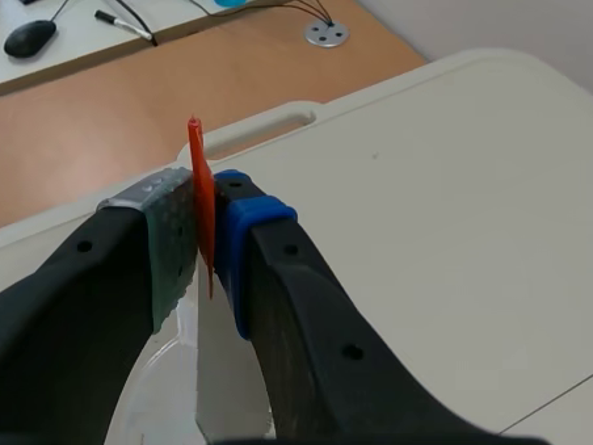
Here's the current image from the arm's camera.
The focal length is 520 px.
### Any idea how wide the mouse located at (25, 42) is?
5.8 centimeters

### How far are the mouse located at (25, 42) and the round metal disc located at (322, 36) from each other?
50.0 centimeters

